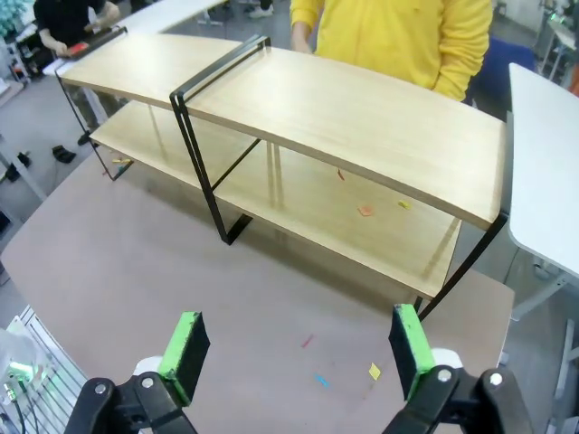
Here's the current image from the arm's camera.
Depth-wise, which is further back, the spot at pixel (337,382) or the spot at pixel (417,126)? The spot at pixel (337,382).
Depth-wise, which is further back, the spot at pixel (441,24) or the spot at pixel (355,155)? The spot at pixel (441,24).
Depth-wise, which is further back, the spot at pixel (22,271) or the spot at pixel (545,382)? The spot at pixel (545,382).
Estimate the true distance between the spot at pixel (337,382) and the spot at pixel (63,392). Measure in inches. 26.6 inches.
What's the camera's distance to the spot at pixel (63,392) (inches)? 23.7 inches.
